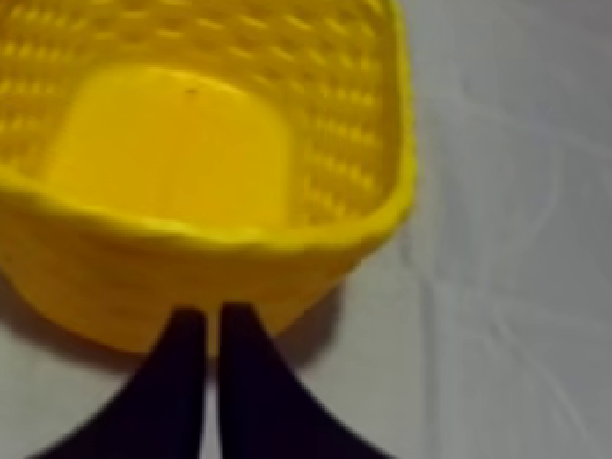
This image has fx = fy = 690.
Tell me which of the point at (x=588, y=245) and the point at (x=310, y=194) is more distant from the lens.
Answer:
point at (x=588, y=245)
Depth to the basket located at (x=174, y=132), please. Use inches. Digits only.
Answer:
14.5
From where this photo was taken, how far away is the point at (x=160, y=320), in inches? Digits only.
Answer:
9.5
